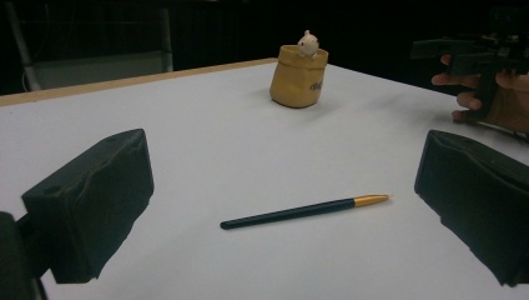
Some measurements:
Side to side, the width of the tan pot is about 7.5 cm.
